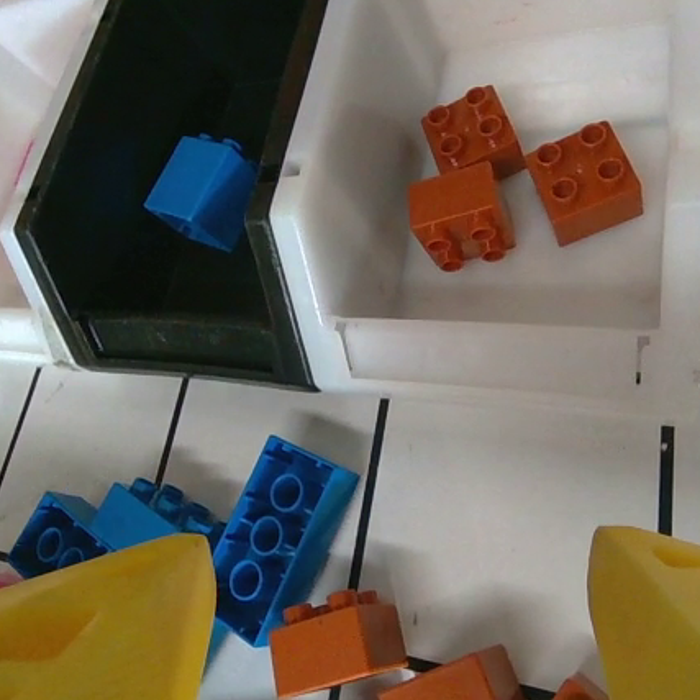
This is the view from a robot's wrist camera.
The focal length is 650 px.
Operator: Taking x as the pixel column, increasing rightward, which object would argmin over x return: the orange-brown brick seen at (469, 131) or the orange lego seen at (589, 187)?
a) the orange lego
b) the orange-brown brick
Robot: b
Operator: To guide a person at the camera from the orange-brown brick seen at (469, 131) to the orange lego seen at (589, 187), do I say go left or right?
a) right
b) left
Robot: a
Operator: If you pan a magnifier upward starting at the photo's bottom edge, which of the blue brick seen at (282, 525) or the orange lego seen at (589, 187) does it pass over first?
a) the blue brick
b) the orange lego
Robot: a
